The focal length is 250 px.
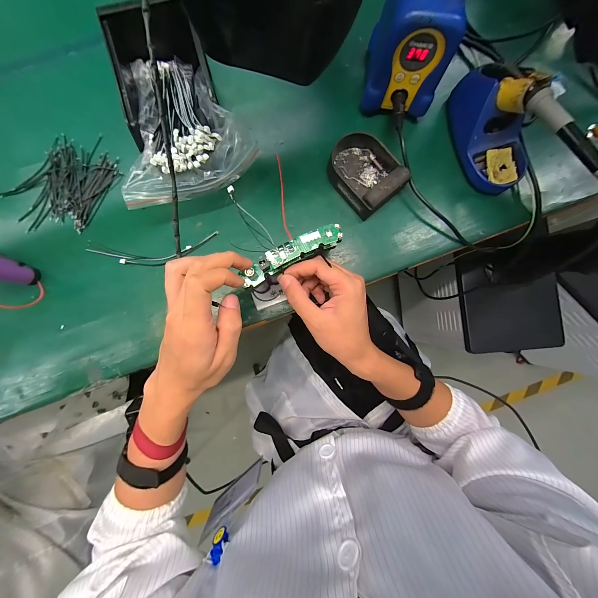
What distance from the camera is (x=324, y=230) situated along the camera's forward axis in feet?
0.86

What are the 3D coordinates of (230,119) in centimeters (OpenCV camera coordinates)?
(-8.1, -21.1, 29.7)

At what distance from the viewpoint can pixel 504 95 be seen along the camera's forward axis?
301 millimetres

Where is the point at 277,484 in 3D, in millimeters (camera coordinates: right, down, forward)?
(-25, 218, 296)

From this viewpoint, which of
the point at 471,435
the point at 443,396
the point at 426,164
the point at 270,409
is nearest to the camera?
the point at 471,435

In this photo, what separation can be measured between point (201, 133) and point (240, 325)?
235 mm

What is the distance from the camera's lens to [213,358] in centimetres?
22.3

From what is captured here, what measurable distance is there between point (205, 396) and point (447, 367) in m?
1.07

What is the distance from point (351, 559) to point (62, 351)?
40.3 centimetres

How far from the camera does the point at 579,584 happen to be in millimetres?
153

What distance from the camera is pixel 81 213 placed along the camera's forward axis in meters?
0.35

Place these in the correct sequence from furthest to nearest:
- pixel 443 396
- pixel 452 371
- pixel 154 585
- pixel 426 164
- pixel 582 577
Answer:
pixel 452 371
pixel 426 164
pixel 443 396
pixel 154 585
pixel 582 577

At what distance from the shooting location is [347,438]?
1.100 ft

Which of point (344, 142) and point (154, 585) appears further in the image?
point (344, 142)

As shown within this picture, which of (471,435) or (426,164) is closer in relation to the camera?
(471,435)

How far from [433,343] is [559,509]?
984 millimetres

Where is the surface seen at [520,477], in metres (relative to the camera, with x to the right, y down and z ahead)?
(0.218, 0.176, 0.249)

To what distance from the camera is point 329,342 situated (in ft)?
0.87

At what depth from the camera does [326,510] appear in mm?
249

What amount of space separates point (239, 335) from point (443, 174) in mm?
393

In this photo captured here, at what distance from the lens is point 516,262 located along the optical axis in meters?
0.63

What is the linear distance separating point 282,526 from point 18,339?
40.6 cm
